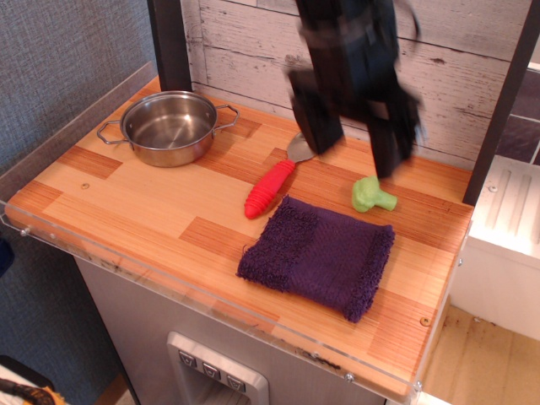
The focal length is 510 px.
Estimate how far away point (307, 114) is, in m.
0.35
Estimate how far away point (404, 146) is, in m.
0.34
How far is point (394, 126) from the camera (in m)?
0.31
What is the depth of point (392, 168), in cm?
33.2
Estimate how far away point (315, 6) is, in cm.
27.8
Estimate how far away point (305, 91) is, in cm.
35.2
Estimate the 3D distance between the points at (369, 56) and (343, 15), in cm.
4.0
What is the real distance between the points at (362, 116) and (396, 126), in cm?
2.7
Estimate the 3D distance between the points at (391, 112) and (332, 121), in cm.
7.0
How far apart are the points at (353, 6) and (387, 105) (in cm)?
5.9
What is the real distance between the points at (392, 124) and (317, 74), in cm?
5.6
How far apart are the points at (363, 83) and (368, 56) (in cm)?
1.7
